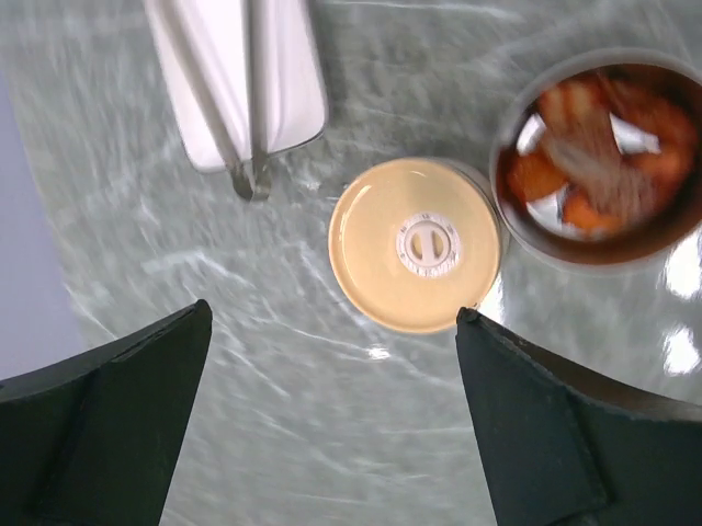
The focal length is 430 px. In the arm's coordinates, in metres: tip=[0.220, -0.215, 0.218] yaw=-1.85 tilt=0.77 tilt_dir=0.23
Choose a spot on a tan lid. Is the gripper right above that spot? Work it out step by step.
Tan lid: pixel (415, 232)
Where the gripper would land: (438, 248)
Gap right in the image: about -0.015 m
Gap up in the image: about 0.009 m
Image right, in the arm's axes = (cos(yaw), sin(yaw)) = (cos(-1.85), sin(-1.85)) = (-0.276, -0.961)
Image up, in the arm's axes = (-sin(yaw), cos(yaw)) = (0.961, -0.276)
Move = gap right * image right + gap up * image up = -0.015 * (-0.276, -0.961) + 0.009 * (0.961, -0.276) = (0.013, 0.012) m
Goal = tip + move = (0.220, -0.215) + (0.013, 0.012) = (0.233, -0.203) m
Length of the move = sqrt(0.013^2 + 0.012^2) = 0.018 m
Lined up (within 0.02 m)? 0.018 < 0.02, so yes
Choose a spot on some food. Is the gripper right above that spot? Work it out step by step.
Food: pixel (618, 186)
Where the gripper would land: (438, 248)
Gap right in the image: about 0.099 m
Gap up in the image: about 0.041 m
Image right, in the arm's axes = (cos(yaw), sin(yaw)) = (cos(-1.85), sin(-1.85)) = (-0.276, -0.961)
Image up, in the arm's axes = (-sin(yaw), cos(yaw)) = (0.961, -0.276)
Move = gap right * image right + gap up * image up = 0.099 * (-0.276, -0.961) + 0.041 * (0.961, -0.276) = (0.012, -0.106) m
Goal = tip + move = (0.220, -0.215) + (0.012, -0.106) = (0.232, -0.321) m
Length of the move = sqrt(0.012^2 + (-0.106)^2) = 0.107 m
Lined up (within 0.02 m)? 0.107 >= 0.02, so no
